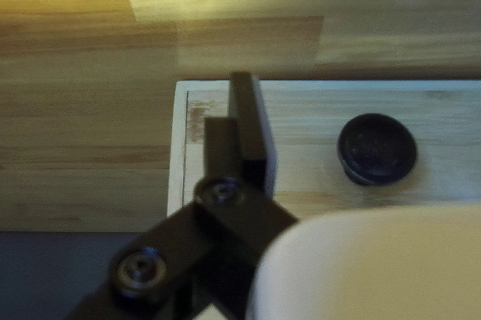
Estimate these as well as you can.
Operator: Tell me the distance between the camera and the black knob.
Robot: The black knob lies at roughly 21.3 centimeters from the camera.
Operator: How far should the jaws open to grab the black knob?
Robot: The real width of the black knob is roughly 3.1 centimeters.
